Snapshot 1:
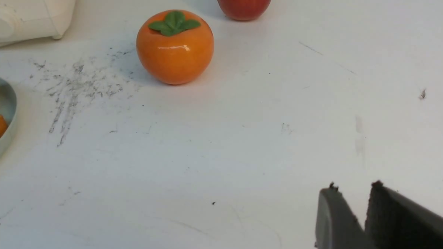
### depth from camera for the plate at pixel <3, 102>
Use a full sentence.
Along the camera's viewing axis, the plate at pixel <3, 102> is 13.6 inches out.

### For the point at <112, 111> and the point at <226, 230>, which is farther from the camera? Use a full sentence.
Between the point at <112, 111> and the point at <226, 230>, the greater distance from the camera belongs to the point at <112, 111>.

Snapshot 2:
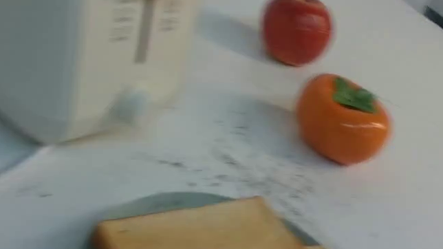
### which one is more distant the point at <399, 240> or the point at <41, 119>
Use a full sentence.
Of the point at <399, 240> and the point at <41, 119>, the camera is farther from the point at <399, 240>.

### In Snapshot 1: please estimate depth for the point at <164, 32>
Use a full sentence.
The camera's distance to the point at <164, 32> comes out to 13.7 inches.

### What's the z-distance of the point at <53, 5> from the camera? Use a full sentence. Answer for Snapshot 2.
The point at <53, 5> appears at a camera distance of 13.9 inches.

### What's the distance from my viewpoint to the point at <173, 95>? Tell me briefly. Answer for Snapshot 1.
The point at <173, 95> is at a depth of 14.3 inches.

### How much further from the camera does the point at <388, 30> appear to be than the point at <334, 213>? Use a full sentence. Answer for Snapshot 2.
The depth gap between the point at <334, 213> and the farther point at <388, 30> is 16.7 inches.

